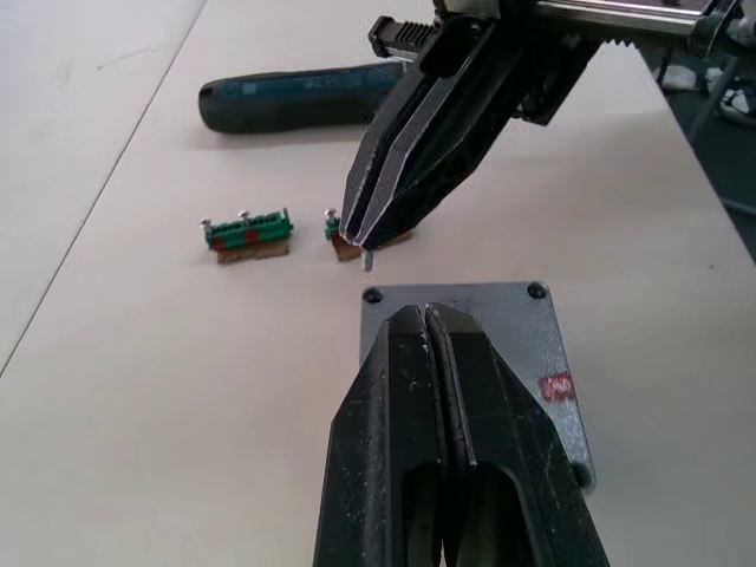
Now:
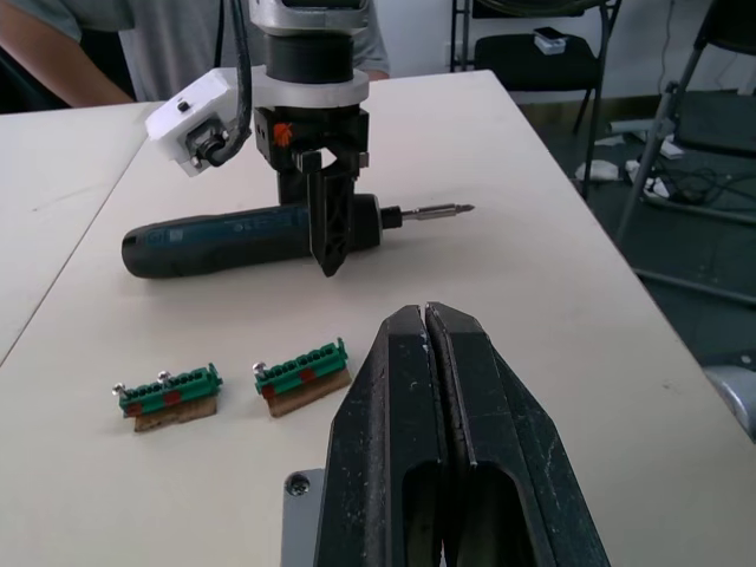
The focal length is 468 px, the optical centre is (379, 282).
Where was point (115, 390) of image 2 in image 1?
[201, 224]
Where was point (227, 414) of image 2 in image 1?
[298, 255]
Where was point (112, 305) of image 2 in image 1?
[189, 155]
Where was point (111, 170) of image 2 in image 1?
[176, 26]
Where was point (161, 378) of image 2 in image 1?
[241, 216]
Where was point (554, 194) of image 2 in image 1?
[630, 80]
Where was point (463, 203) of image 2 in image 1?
hidden
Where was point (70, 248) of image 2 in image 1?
[144, 100]
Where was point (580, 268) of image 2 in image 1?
[645, 156]
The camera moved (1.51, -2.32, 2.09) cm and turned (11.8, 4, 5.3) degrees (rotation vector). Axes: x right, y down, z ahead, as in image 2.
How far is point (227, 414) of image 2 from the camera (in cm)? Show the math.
Match in image 1: (298, 255)
Lens distortion: small
With the camera's turn undone = (298, 255) rotated by (-11.8, -4, -5.3) degrees = (265, 362)
Shift in y = 362 - 414 = -52 px
Pixels from centre = 362 - 282 = 80 px
Depth = (focal length × move down - pixels from centre × move ahead) / shift = (468 × (-2.32) - 80 × 2.09) / (-52) = (-1085.76 - 167.2) / (-52) = -1252.96 / (-52) = 24.1 cm
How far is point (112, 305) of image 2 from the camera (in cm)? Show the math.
Match in image 1: (189, 155)
Lens distortion: small
With the camera's turn undone = (189, 155) rotated by (-11.8, -4, -5.3) degrees = (150, 271)
Shift in x = 150 - 112 = 38 px
Pixels from centre = 150 - 379 = -229 px
Depth = (focal length × move right - pixels from centre × move ahead) / shift = (468 × 1.51 - (-229) × 2.09) / 38 = (706.68 - (-478.61)) / 38 = 1185.29 / 38 = 31.2 cm
